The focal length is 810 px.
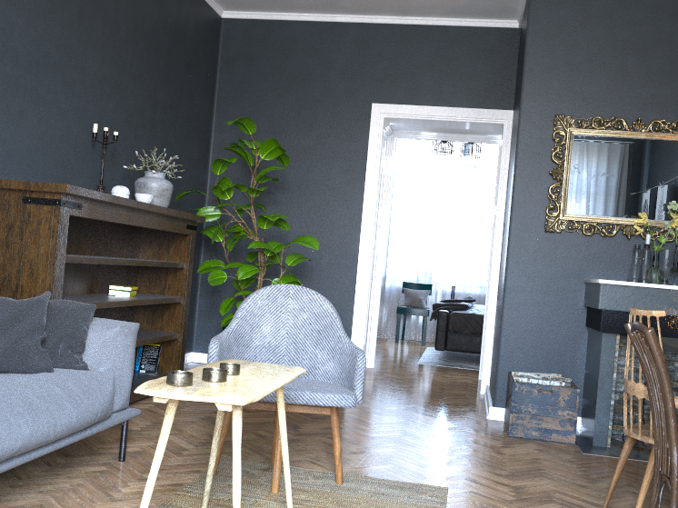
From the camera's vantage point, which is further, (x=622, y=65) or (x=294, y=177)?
(x=294, y=177)

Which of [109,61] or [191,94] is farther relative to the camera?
[191,94]

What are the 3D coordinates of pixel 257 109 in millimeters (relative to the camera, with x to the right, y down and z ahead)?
(-689, -1223, 6830)

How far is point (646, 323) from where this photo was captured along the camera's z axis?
15.2ft

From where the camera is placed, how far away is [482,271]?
10.9m

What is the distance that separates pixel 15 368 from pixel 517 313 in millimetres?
3395

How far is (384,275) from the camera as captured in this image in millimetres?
11166

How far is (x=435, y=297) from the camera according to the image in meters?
11.0

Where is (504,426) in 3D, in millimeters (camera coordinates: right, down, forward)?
(1043, 1087, 5074)

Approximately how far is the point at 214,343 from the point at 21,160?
5.26 ft

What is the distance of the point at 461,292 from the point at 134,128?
6.55m

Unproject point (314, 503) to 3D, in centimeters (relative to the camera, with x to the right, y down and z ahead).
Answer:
(-9, 95, 305)

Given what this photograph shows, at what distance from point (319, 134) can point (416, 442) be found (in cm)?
318

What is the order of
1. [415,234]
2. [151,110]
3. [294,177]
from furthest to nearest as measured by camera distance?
[415,234], [294,177], [151,110]

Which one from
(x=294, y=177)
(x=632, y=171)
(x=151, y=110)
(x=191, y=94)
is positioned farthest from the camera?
(x=294, y=177)

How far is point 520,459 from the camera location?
4.16 metres

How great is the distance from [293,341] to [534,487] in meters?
1.27

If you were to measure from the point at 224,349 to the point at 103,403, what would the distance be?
552 mm

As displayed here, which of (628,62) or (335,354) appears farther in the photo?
(628,62)

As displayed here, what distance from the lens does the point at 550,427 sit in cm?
470

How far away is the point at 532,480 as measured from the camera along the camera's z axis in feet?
12.3

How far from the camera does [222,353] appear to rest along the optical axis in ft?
10.8

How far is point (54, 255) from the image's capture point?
11.9 ft
